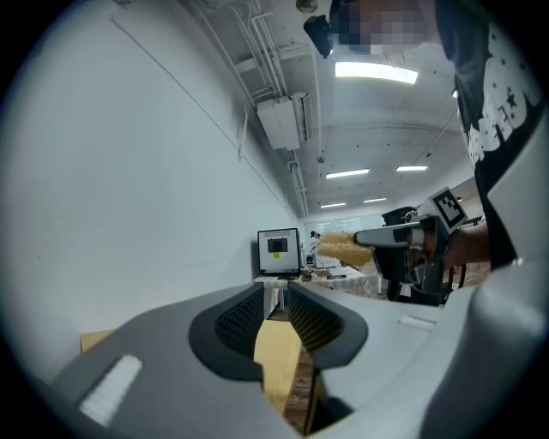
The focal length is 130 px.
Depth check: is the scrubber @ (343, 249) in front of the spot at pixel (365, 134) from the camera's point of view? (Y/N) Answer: Y.
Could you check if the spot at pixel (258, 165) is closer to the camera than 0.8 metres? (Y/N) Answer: N.
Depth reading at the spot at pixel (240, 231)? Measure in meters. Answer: About 1.25 metres.
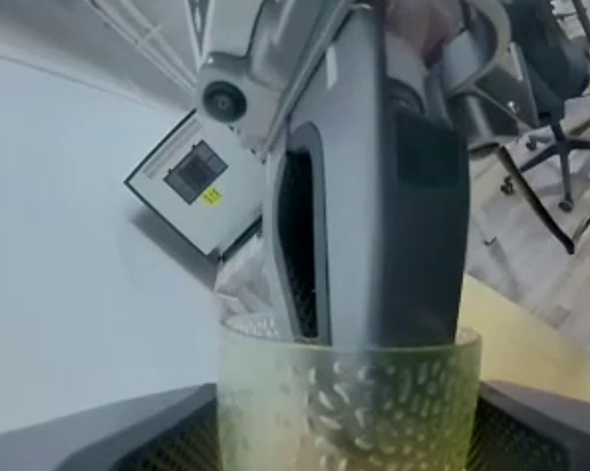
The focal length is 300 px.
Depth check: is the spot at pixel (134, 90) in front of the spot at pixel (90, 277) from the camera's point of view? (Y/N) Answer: N.
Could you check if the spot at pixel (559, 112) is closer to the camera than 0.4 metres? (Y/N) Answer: N.
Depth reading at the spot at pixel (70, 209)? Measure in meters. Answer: About 0.84 metres.
